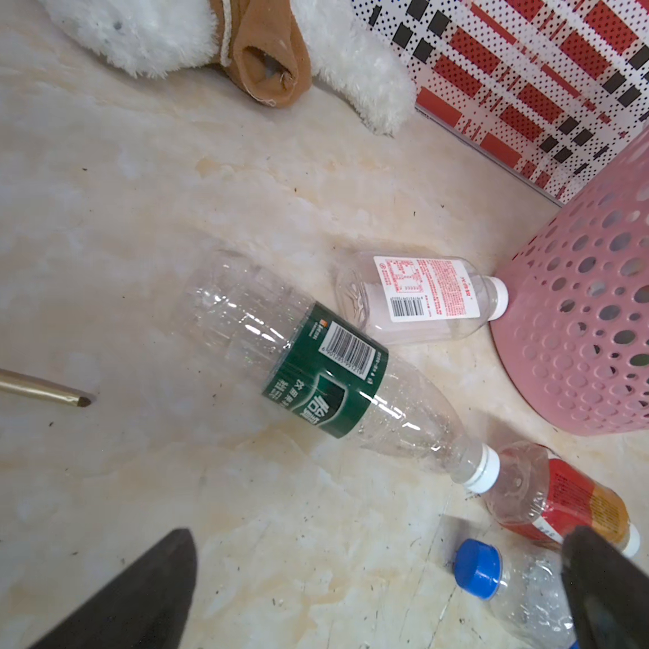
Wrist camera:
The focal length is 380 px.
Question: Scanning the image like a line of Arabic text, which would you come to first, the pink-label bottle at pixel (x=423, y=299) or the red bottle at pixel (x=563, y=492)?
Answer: the red bottle

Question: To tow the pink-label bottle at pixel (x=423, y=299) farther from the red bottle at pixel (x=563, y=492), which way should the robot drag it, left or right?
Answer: left

